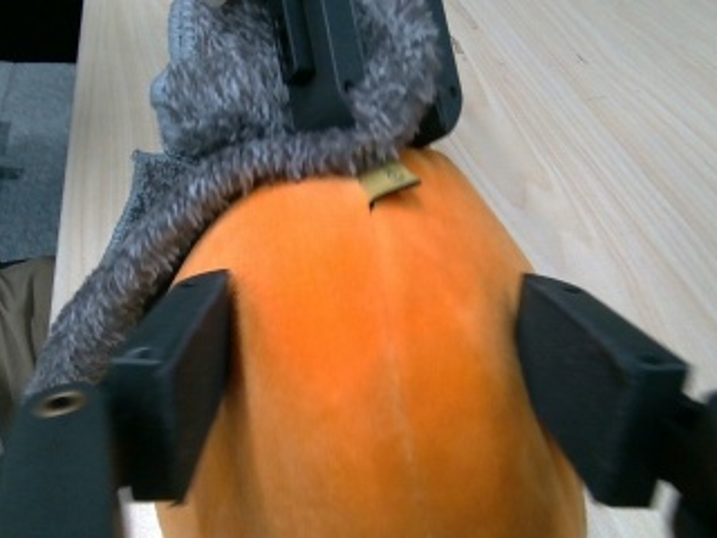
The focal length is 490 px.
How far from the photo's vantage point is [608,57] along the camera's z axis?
358 millimetres

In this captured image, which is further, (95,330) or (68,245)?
(68,245)

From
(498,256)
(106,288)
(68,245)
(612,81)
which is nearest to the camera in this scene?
(498,256)

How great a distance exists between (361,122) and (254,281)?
0.144 feet

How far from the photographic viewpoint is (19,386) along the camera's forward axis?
0.277 metres

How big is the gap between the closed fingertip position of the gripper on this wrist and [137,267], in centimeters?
5.6

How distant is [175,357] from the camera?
6.4cm

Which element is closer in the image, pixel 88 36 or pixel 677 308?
pixel 677 308

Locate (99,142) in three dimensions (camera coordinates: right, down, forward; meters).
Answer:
(-0.153, -0.075, 0.277)

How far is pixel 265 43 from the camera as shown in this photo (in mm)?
120

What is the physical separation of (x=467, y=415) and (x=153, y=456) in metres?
0.048

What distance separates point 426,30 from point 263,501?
0.103 meters

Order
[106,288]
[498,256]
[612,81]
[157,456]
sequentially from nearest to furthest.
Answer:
[157,456]
[498,256]
[106,288]
[612,81]

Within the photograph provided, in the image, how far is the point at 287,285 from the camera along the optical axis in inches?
3.94

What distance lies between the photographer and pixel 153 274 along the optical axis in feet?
0.388

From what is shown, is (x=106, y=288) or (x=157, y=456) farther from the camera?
(x=106, y=288)

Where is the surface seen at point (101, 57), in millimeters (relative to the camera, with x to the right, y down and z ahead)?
(-180, -149, 327)

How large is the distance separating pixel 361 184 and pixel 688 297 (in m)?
0.202

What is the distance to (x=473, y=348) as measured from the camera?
0.276 ft

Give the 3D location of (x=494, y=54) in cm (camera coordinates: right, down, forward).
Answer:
(9.6, -15.2, 35.2)

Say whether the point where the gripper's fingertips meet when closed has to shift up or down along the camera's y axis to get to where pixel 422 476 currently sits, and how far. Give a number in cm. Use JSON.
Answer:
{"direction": "down", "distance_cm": 2.6}

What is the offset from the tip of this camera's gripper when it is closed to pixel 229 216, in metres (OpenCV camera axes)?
(-0.031, -0.019, 0.000)

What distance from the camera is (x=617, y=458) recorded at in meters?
0.069

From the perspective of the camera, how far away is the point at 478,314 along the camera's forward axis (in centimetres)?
8.8

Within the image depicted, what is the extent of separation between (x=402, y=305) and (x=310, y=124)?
0.177 feet

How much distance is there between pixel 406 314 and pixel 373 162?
0.043 meters

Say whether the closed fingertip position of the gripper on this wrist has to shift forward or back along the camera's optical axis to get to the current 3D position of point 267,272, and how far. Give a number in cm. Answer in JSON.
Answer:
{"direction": "back", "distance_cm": 1.7}
